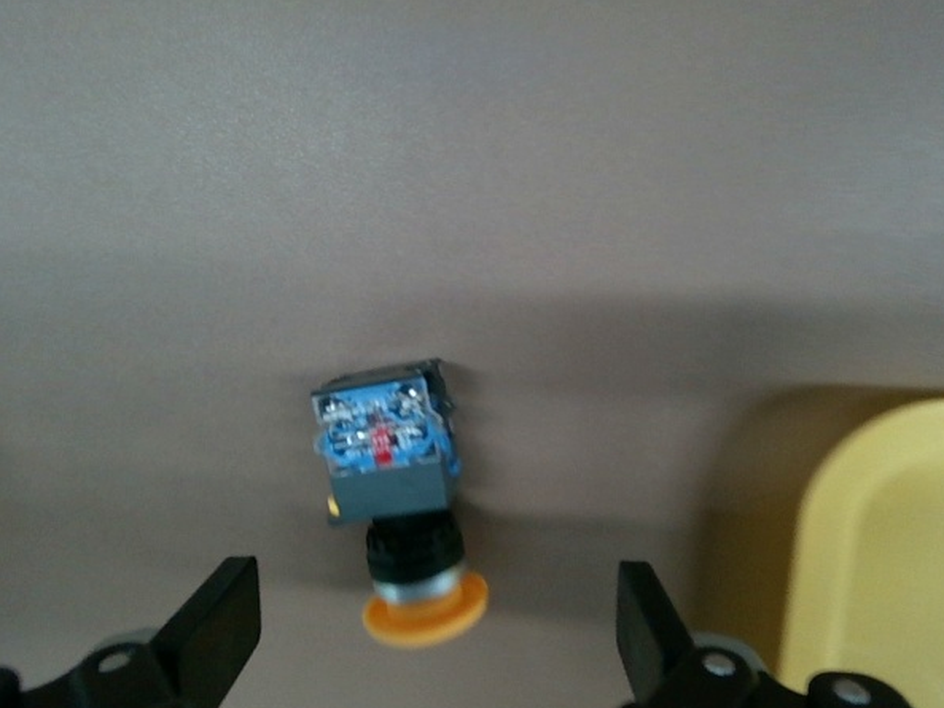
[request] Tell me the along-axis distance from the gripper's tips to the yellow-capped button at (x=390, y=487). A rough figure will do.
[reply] The remaining forward travel before the fingers are even with the yellow-capped button at (x=390, y=487) is 1 cm.
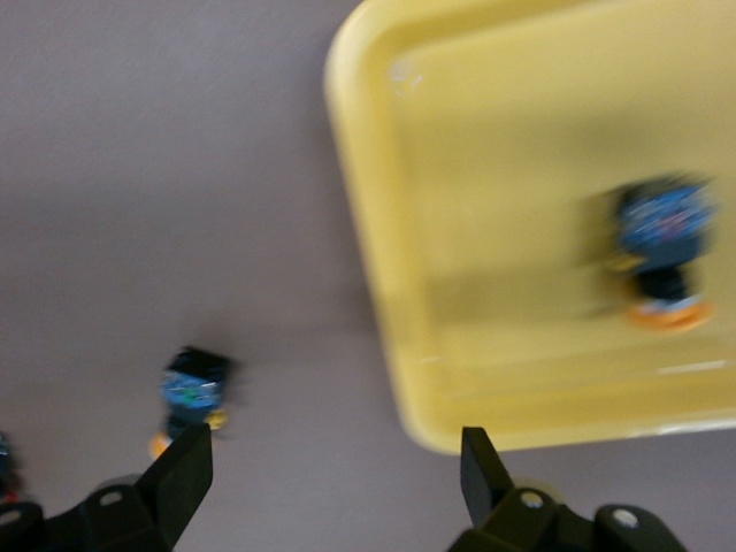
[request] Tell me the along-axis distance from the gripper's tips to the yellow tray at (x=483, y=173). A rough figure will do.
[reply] The remaining forward travel before the fingers are even with the yellow tray at (x=483, y=173) is 9 cm.
